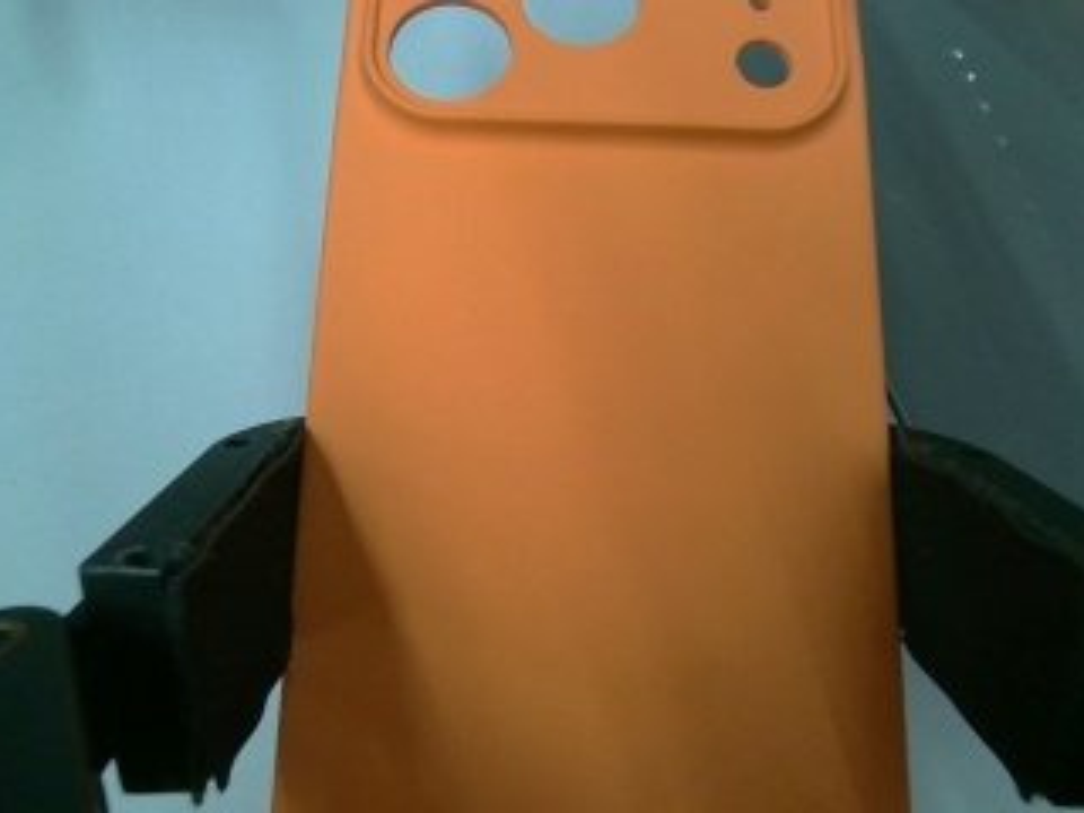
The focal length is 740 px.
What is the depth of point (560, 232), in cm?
9.1
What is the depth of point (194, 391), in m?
0.160
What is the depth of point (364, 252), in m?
0.091
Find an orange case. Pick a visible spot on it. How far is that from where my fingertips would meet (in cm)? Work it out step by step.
Where the fingertips would meet: at (575, 449), depth ≈ 11.2 cm
Orange case: at (594, 601), depth ≈ 8.5 cm
Forward = object depth - fingertip depth = 8.5 - 11.2 = -2.7 cm
Right of the fingertips ≈ 0.0 cm
Down from the fingertips ≈ 1.6 cm
Straight-line distance = √(forward² + right² + down²) = √((-2.7)² + 0.0² + 1.6²) = 3.1 cm
